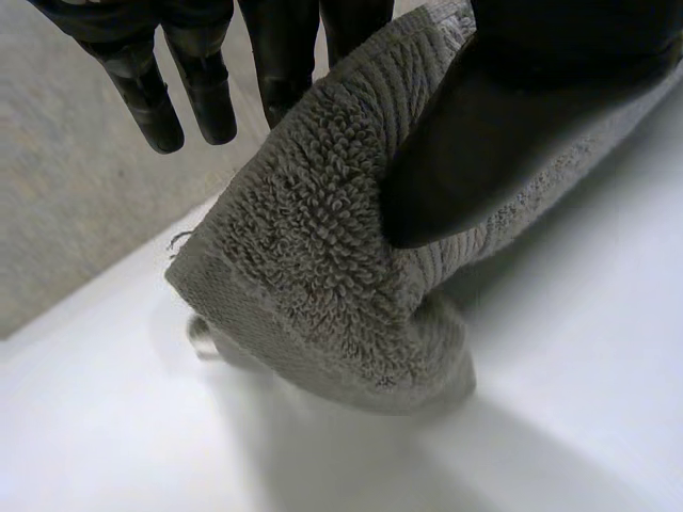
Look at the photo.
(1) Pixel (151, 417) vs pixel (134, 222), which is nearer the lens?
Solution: Should be pixel (151, 417).
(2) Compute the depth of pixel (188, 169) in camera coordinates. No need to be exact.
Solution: 64 cm, roughly.
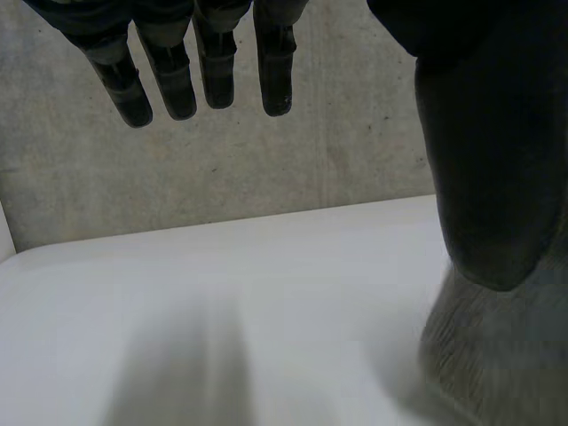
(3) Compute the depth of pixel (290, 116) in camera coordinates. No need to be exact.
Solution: 65 cm, roughly.
